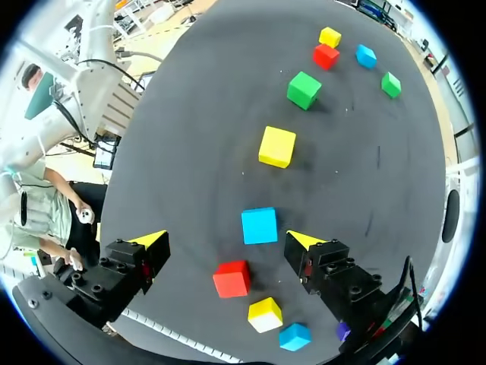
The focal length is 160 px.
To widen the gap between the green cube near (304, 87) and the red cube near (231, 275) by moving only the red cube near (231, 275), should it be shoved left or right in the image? left
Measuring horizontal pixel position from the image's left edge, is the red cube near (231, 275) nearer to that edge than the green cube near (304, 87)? yes
